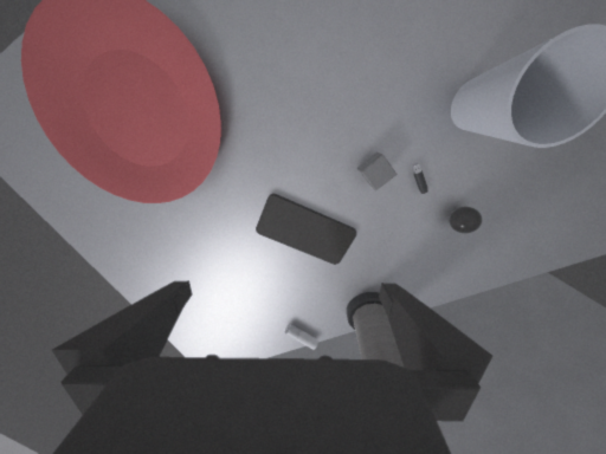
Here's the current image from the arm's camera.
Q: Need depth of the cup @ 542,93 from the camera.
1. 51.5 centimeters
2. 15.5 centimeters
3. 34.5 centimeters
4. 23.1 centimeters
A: 4
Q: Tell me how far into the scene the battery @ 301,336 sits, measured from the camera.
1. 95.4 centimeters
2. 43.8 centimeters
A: 2
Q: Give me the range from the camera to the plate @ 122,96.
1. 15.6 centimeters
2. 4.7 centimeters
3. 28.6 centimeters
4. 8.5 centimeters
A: 3
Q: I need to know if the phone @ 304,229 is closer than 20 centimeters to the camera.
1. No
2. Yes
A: 1
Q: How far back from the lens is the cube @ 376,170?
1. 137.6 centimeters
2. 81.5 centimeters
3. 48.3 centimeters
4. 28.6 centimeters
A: 4
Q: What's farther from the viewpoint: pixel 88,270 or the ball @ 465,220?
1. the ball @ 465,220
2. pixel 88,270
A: 2
